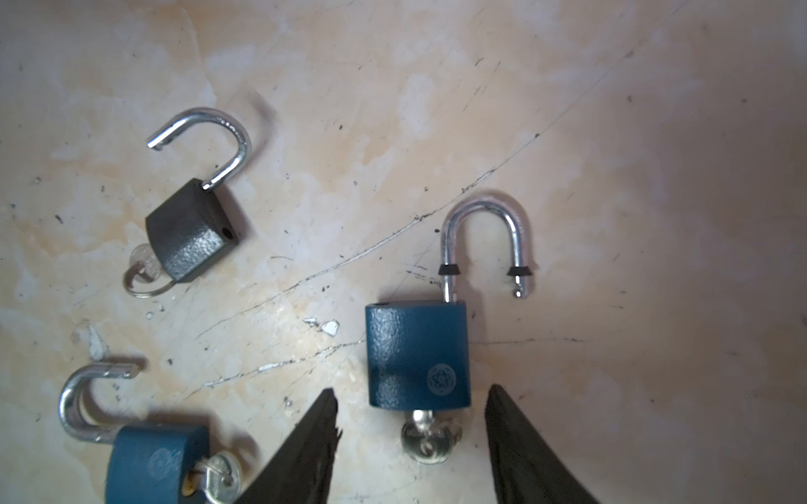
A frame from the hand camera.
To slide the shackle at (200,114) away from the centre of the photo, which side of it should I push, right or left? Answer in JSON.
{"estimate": "right"}

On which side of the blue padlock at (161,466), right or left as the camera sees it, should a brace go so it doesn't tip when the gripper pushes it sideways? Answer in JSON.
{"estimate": "left"}

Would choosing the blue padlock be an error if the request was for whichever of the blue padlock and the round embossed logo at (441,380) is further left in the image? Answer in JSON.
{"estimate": "no"}

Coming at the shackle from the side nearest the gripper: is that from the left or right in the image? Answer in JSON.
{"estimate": "right"}

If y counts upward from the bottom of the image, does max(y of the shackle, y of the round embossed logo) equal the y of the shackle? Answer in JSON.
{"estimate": "yes"}

